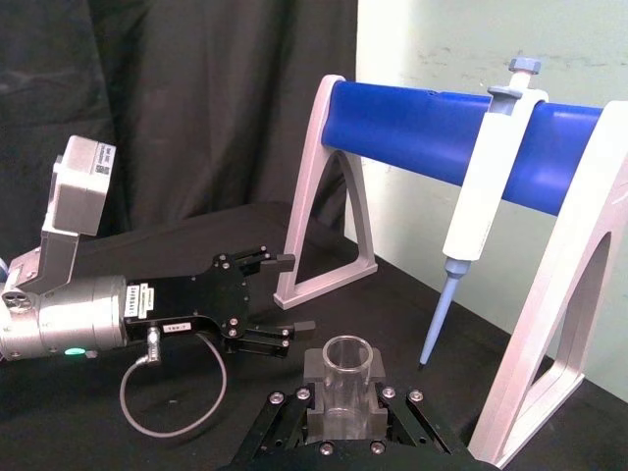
Find the distance between the spot at pixel column 479, row 235 and the camera.
=> 27.3cm or so.
Find the distance between the spot at pixel column 468, row 80 and the camera.
=> 72.7cm or so.
Find the distance between the spot at pixel column 468, row 61 and the camera.
=> 71.6cm or so.
Find the distance between the spot at pixel column 606, row 438 and the camera.
=> 33.8cm or so.
Find the distance between the spot at pixel column 399, row 54 and the camera.
=> 84.0cm or so.
Find the distance between the spot at pixel column 369, row 34 and the camera.
=> 88.2cm or so.
How far off is the spot at pixel column 348, row 175 from whoever took this picture?
=> 49.4cm or so.
How far does the spot at pixel column 606, row 438 sit from the spot at pixel column 399, row 54?
=> approx 76.7cm
